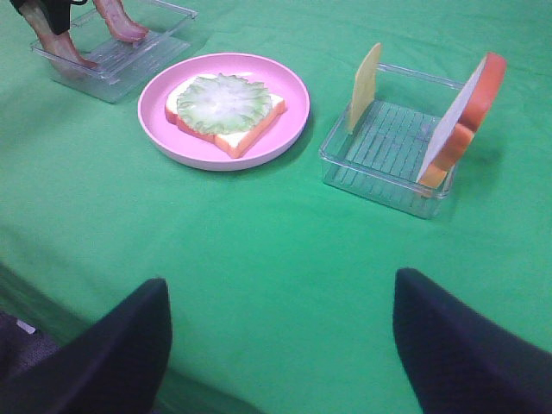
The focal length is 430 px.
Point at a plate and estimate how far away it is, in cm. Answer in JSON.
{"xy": [188, 150], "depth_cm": 49.7}
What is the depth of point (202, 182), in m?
0.47
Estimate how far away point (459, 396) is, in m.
0.09
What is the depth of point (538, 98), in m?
0.58
